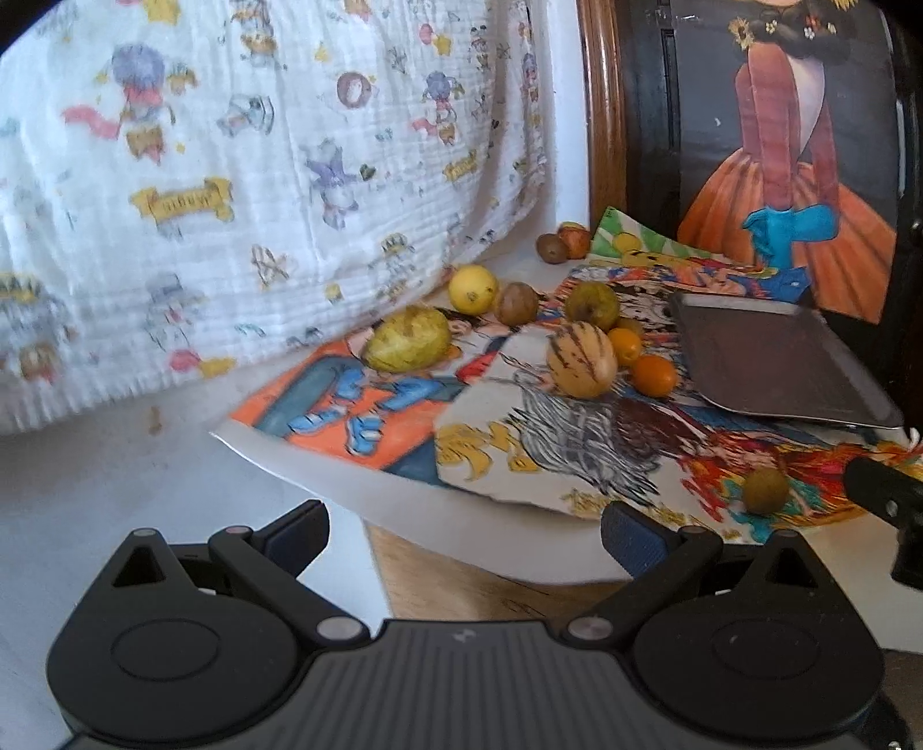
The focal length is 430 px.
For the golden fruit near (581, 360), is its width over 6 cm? no
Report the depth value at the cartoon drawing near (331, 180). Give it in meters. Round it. 0.29 m
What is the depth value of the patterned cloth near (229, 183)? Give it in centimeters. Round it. 22 cm
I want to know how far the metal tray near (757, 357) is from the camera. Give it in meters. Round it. 0.34 m
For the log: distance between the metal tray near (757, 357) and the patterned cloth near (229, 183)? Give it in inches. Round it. 18 in
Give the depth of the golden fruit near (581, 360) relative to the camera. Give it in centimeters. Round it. 27 cm
